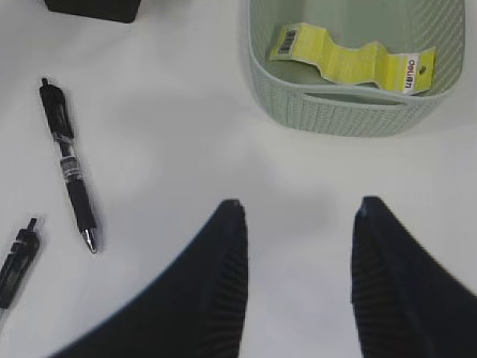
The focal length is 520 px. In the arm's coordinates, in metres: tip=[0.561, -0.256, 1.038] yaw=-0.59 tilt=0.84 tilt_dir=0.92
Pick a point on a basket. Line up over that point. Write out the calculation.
Basket: pixel (353, 5)
Spot straight below the gripper: (264, 293)
Offset right in the picture ≈ 0.079 m
Offset up in the picture ≈ 0.251 m
Picture right, in the arm's axes = (cos(yaw), sin(yaw)) = (cos(-0.59), sin(-0.59)) = (0.831, -0.556)
Picture up, in the arm's axes = (-sin(yaw), cos(yaw)) = (0.556, 0.831)
Move = offset right · picture right + offset up · picture up = 0.079 · (0.831, -0.556) + 0.251 · (0.556, 0.831) = (0.205, 0.165) m
Goal = tip + move = (0.561, -0.256) + (0.205, 0.165) = (0.766, -0.091) m
Distance to move = √(0.205² + 0.165²) = 0.263 m
Lined up before moving (within 0.02 m)? 0.263 ≥ 0.02, so no
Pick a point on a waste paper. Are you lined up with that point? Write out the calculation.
Waste paper: pixel (353, 60)
Spot straight below the gripper: (264, 293)
Offset right in the picture ≈ 0.073 m
Offset up in the picture ≈ 0.187 m
Picture right, in the arm's axes = (cos(yaw), sin(yaw)) = (cos(-0.59), sin(-0.59)) = (0.831, -0.556)
Picture up, in the arm's axes = (-sin(yaw), cos(yaw)) = (0.556, 0.831)
Move = offset right · picture right + offset up · picture up = 0.073 · (0.831, -0.556) + 0.187 · (0.556, 0.831) = (0.165, 0.115) m
Goal = tip + move = (0.561, -0.256) + (0.165, 0.115) = (0.726, -0.141) m
Distance to move = √(0.165² + 0.115²) = 0.201 m
Lined up (within 0.02 m)? 0.201 ≥ 0.02, so no
